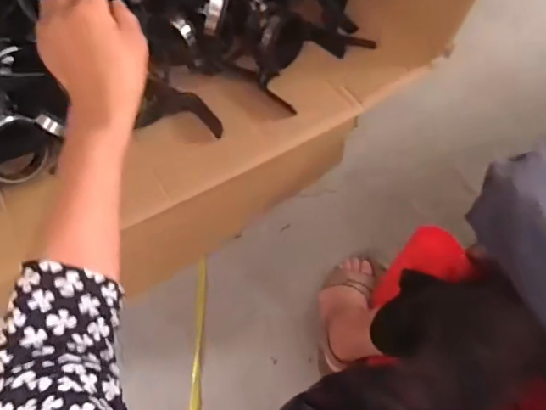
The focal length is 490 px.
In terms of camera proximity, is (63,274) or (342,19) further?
(342,19)

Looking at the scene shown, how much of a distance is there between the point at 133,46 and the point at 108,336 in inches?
9.28

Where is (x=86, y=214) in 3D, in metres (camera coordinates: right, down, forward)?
(-0.149, 0.007, 0.395)

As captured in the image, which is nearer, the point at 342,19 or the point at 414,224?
the point at 342,19

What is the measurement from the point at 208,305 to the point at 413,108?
70.8 cm

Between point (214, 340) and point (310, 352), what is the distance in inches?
6.81

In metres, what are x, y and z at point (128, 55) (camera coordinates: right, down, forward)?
(-0.119, -0.123, 0.405)

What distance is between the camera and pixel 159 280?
0.913 metres

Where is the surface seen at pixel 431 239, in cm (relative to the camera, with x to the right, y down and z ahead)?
(21.9, 4.8, 66.3)

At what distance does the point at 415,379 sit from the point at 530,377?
14.9 cm

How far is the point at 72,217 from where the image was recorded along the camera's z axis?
39.1 centimetres

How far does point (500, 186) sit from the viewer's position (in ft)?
1.538

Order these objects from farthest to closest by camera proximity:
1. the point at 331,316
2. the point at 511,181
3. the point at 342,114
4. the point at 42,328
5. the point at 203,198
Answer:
the point at 203,198 → the point at 331,316 → the point at 342,114 → the point at 511,181 → the point at 42,328

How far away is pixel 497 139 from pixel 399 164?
208 mm

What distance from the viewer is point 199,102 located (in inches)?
23.32

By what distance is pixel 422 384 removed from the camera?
508mm

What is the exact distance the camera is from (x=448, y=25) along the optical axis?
1.979ft

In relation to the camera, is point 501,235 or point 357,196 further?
point 357,196

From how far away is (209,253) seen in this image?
0.945 meters

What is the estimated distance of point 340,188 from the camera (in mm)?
1052

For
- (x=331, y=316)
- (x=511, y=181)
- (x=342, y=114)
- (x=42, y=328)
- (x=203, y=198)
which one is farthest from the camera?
(x=203, y=198)

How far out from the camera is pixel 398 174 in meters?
1.048

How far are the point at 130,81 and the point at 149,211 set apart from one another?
0.548 feet
